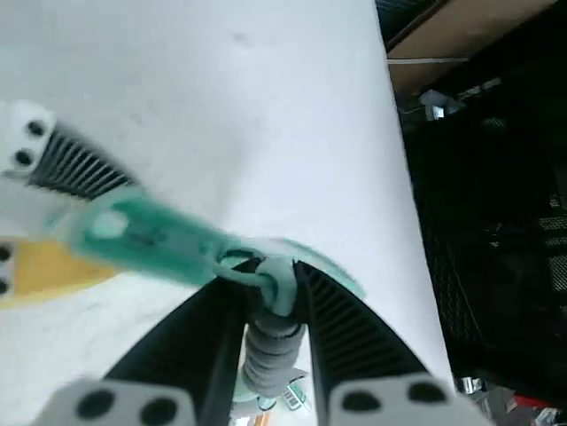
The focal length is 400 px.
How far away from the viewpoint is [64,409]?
71 mm

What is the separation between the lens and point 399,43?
1.048m

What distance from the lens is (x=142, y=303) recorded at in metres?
0.321

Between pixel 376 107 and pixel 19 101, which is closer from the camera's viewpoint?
pixel 19 101

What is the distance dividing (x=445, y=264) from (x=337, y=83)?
32.7cm

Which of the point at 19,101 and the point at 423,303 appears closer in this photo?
the point at 19,101

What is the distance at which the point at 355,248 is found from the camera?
0.461 metres

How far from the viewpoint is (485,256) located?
1.810 feet

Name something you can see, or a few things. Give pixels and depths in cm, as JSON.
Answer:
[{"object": "zip slider", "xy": [275, 295], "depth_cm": 12.3}]

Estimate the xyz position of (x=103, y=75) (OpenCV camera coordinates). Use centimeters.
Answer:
(-15.3, -11.2, 32.6)

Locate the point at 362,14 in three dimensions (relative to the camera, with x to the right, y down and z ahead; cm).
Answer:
(9.1, -25.4, 51.4)

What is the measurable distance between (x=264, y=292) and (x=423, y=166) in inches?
23.06

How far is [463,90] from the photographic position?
146.4cm

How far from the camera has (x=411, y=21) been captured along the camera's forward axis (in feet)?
3.311

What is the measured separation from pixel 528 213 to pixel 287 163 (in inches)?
11.63

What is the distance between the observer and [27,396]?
0.888 feet

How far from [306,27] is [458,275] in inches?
16.08
